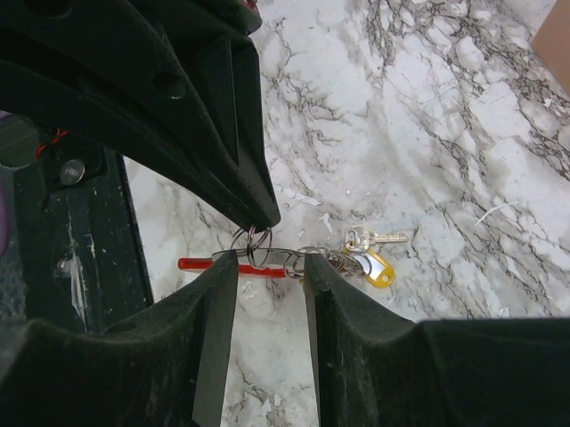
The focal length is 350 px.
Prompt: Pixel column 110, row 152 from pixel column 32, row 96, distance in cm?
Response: Approximately 32.3 cm.

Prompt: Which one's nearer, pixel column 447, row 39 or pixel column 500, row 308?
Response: Pixel column 500, row 308.

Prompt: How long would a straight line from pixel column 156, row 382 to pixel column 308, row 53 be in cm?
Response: Approximately 37.5 cm.

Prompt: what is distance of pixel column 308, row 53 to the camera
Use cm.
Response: Approximately 37.1 cm.

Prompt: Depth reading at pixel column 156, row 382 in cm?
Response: Approximately 5.5 cm.

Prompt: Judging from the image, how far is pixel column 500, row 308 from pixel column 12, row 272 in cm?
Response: Approximately 45.7 cm.

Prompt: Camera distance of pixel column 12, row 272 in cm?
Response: Approximately 35.7 cm.

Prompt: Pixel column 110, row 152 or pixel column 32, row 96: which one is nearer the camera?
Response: Pixel column 32, row 96.

